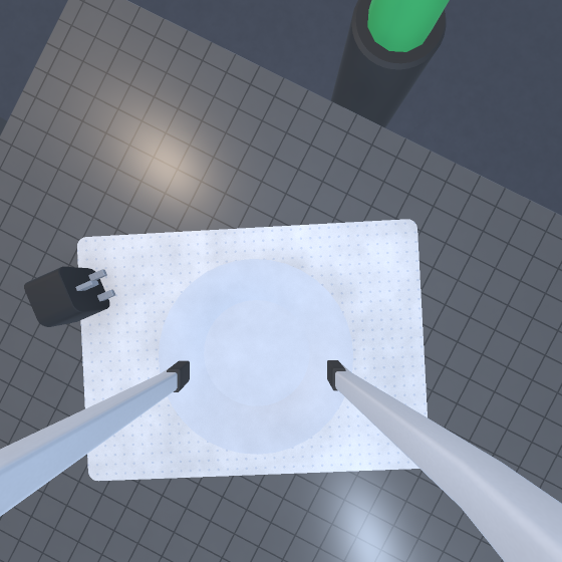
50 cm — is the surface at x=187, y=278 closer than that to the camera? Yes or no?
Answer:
yes
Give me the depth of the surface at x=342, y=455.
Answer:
23.2 cm
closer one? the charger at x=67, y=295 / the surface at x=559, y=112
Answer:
the charger at x=67, y=295
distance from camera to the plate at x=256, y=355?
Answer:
23.0 cm
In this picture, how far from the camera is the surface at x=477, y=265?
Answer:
23.1 cm
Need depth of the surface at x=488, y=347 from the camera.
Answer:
23.1 cm
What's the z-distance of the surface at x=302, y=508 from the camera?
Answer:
23.3 cm
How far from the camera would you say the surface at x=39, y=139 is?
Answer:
23.8 cm
